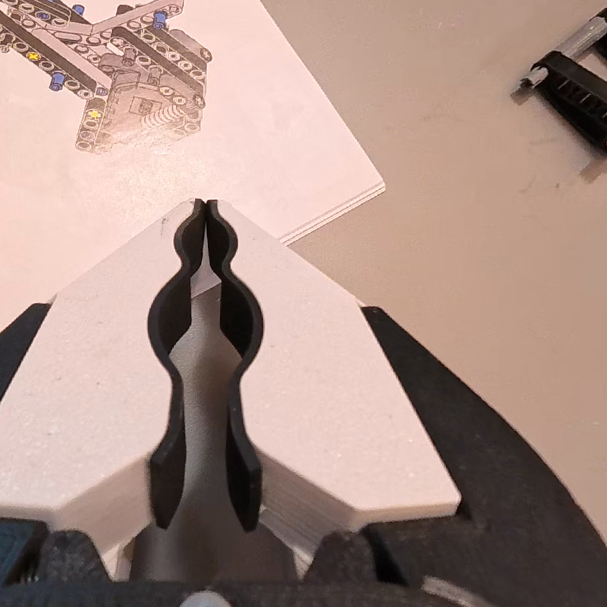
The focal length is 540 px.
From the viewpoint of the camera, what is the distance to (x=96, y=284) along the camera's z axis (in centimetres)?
9.4

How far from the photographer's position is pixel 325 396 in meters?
0.081

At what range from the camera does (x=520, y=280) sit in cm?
17.8

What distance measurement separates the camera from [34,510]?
2.39 inches

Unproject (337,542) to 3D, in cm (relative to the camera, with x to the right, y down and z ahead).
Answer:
(0.3, 2.6, 6.4)

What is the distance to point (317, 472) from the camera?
71 mm

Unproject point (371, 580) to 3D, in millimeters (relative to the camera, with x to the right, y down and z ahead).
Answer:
(6, 29, 62)

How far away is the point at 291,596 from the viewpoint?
5.5 cm

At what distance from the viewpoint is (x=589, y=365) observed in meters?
0.179

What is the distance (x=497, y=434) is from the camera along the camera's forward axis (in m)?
0.081

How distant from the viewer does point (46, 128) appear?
0.142 metres
